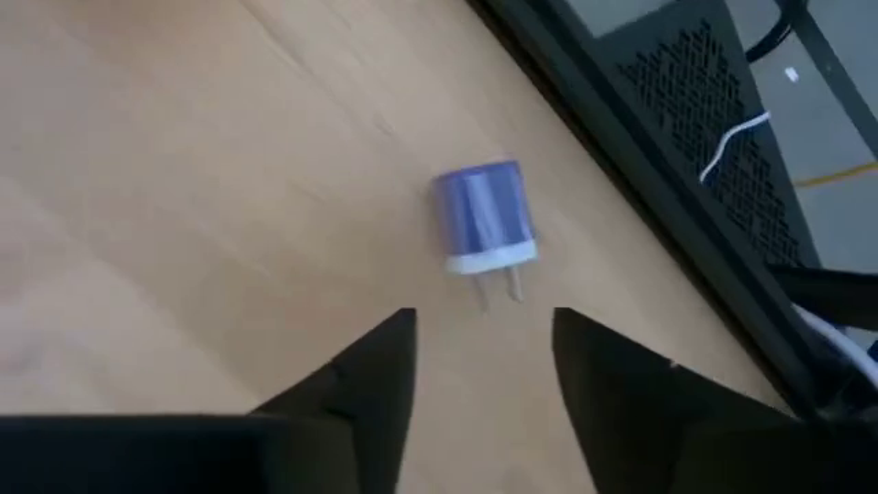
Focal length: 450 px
Prompt: If the image were rotated 180 degrees, which side of the small purple plug block at x=483, y=217 would the black frame rail at x=645, y=151 be on, left or right?
A. left
B. right
Response: A.

Prompt: From the camera's view, would pushing the small purple plug block at x=483, y=217 on its right side make it slide toward the black frame rail at x=645, y=151?
A. no
B. yes
Response: A.

